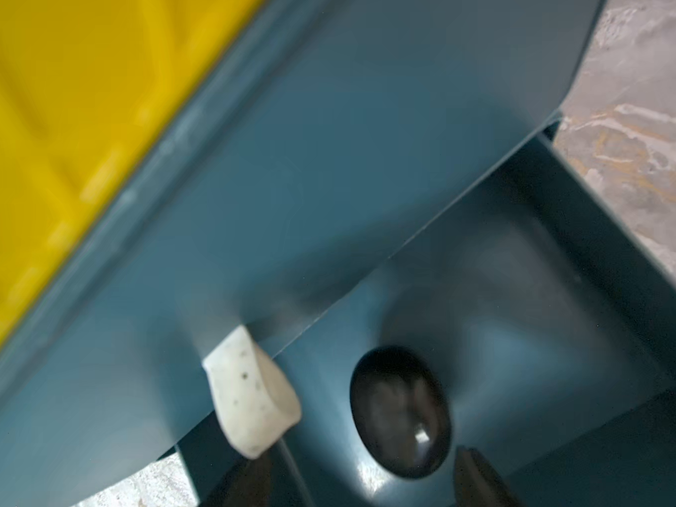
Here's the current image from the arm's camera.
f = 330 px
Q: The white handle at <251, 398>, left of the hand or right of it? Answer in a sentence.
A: To grasp the white handle at <251, 398>, the jaws have to slide left.
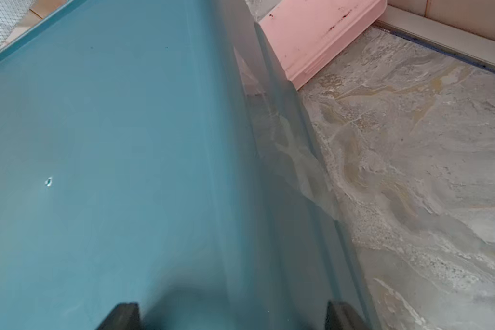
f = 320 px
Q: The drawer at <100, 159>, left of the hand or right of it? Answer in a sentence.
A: To grasp the drawer at <100, 159>, the jaws have to slide left.
